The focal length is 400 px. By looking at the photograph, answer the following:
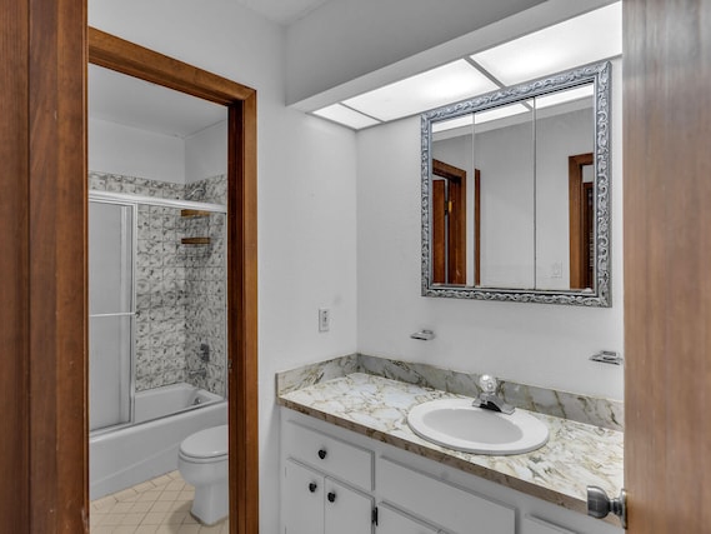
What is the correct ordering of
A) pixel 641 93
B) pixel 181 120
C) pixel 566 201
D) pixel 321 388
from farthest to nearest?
1. pixel 181 120
2. pixel 321 388
3. pixel 566 201
4. pixel 641 93

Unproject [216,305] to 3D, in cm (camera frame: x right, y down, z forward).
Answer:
(-105, 29, 300)

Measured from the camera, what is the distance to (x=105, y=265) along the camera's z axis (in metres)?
2.73

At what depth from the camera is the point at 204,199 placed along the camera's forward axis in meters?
3.08

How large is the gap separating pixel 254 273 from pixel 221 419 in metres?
1.69

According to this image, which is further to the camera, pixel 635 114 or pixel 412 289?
pixel 412 289

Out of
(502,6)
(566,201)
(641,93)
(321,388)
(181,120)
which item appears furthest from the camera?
(181,120)

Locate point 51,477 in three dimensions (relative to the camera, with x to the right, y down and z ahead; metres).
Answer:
(-0.27, 0.19, 0.35)

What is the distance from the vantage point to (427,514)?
4.22ft

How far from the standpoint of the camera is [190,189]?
319 cm

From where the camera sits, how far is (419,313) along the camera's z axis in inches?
75.9

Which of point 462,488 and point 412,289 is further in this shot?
point 412,289

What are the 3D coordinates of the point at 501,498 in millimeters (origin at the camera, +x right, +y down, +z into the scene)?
(416, 660, 1152)

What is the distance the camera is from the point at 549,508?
1.07 m

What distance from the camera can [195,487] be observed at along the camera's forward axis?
221 centimetres

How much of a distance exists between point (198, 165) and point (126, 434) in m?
1.96

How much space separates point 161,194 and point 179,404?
165 centimetres

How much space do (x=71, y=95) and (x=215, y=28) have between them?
144 centimetres

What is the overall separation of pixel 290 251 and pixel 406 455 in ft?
3.21

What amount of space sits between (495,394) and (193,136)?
2833 mm

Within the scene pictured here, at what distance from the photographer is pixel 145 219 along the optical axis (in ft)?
9.72

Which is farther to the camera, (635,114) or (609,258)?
(609,258)

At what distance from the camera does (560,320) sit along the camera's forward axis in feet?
5.02
